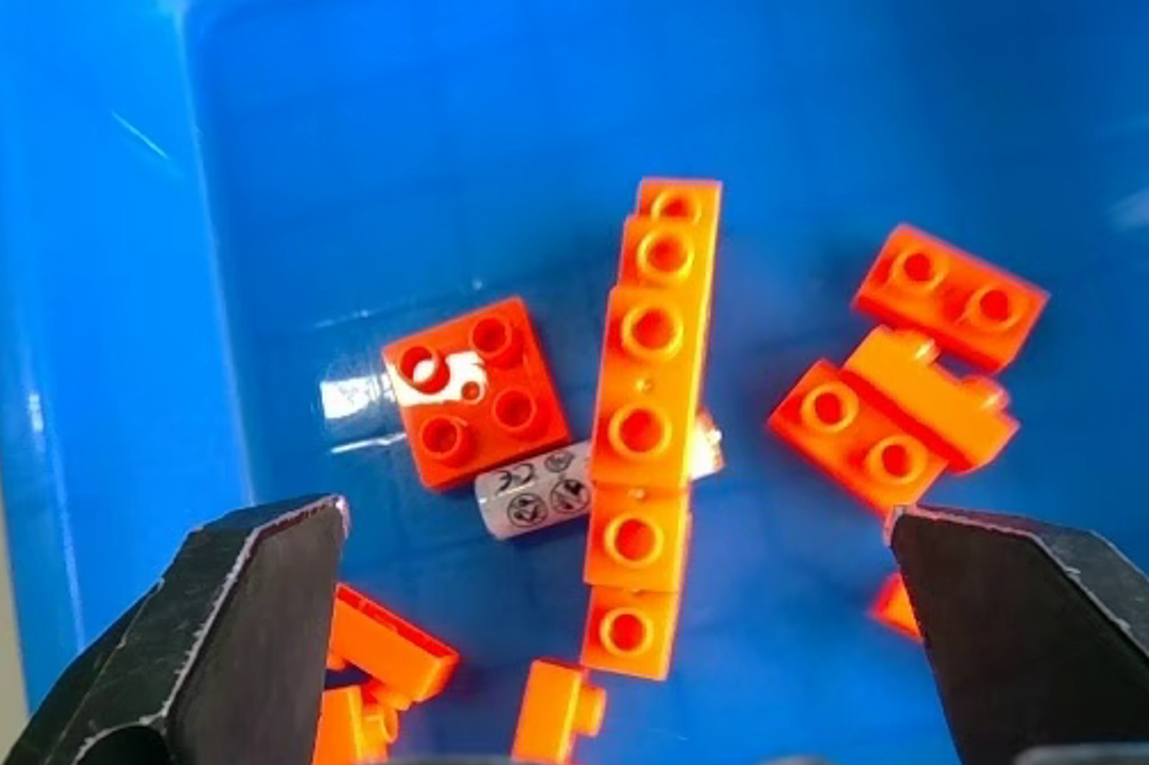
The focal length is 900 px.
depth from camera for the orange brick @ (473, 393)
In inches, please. Approximately 7.0 inches.
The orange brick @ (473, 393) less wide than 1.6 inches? yes
